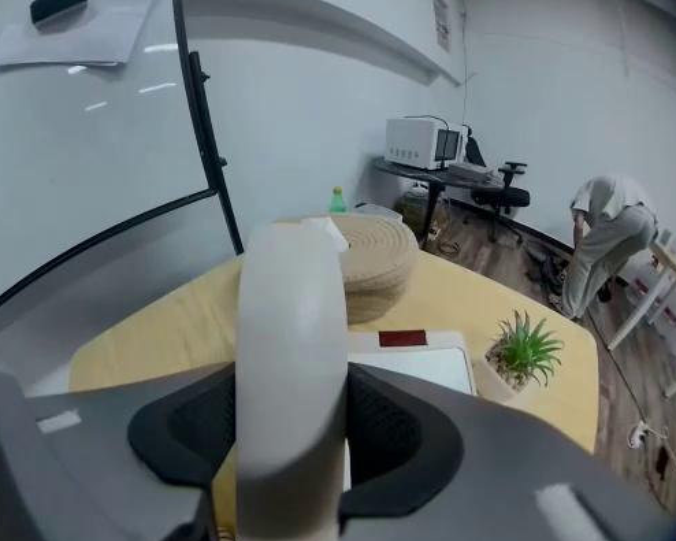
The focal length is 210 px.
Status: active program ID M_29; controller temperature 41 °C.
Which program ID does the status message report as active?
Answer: The active program ID is M_29.
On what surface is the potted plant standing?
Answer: The potted plant is standing on a light wooden tabletop.
Which is nearest the camera out of pixel column 229, row 347 and the point at column 288, row 374?
Answer: the point at column 288, row 374
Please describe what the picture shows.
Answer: A gripper holds a smooth white object above a light wooden table bearing a round woven item and a small potted plant, while a person bends over in the background of a white-walled room.
